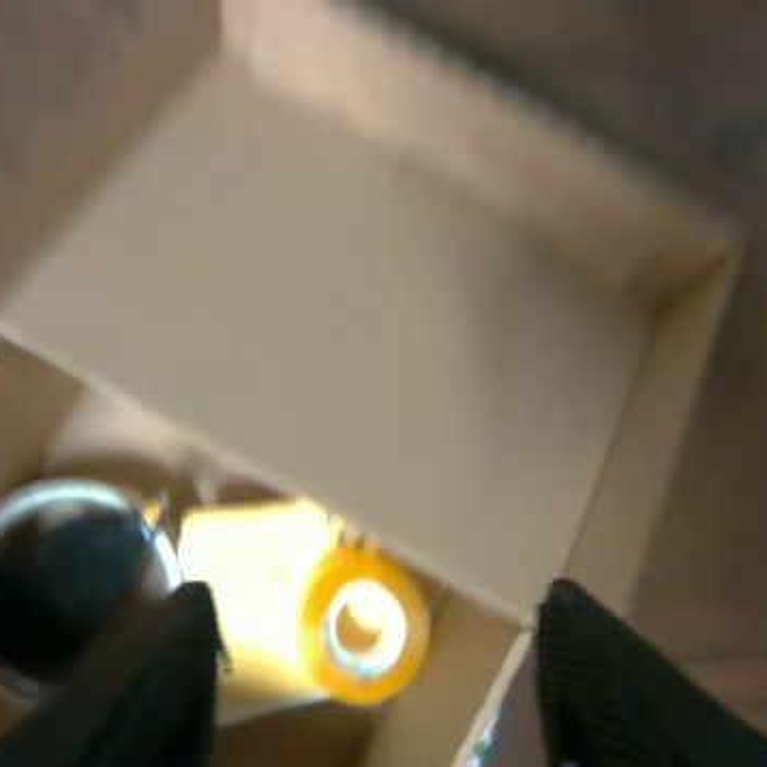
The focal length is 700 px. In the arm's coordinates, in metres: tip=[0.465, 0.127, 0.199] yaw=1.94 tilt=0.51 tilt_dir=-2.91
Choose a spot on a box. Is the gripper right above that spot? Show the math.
Box: at (341, 290)
Going straight down, the gripper lands at: (346, 525)
Gap right in the image ≈ -0.002 m
Gap up in the image ≈ 0.076 m
Image right, in the arm's axes = (cos(yaw), sin(yaw)) = (cos(1.94), sin(1.94)) = (-0.361, 0.933)
Image up, in the arm's axes = (-sin(yaw), cos(yaw)) = (-0.933, -0.361)
Move = gap right · image right + gap up · image up = -0.002 · (-0.361, 0.933) + 0.076 · (-0.933, -0.361) = (-0.070, -0.029) m
Target = tip + move = (0.465, 0.127) + (-0.070, -0.029) = (0.395, 0.098) m
Distance to move = √((-0.070)² + (-0.029)²) = 0.076 m
Lined up (within 0.02 m)? 0.076 ≥ 0.02, so no
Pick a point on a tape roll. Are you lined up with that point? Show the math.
Tape roll: at (365, 609)
Going straight down, the gripper lands at: (346, 525)
Gap right in the image ≈ 0.009 m
Gap up in the image ≈ -0.040 m
Image right, in the arm's axes = (cos(yaw), sin(yaw)) = (cos(1.94), sin(1.94)) = (-0.361, 0.933)
Image up, in the arm's axes = (-sin(yaw), cos(yaw)) = (-0.933, -0.361)
Move = gap right · image right + gap up · image up = 0.009 · (-0.361, 0.933) + (-0.040) · (-0.933, -0.361) = (0.034, 0.023) m
Target = tip + move = (0.465, 0.127) + (0.034, 0.023) = (0.499, 0.150) m
Distance to move = √(0.034² + 0.023²) = 0.041 m
Lined up (within 0.02 m)? 0.041 ≥ 0.02, so no
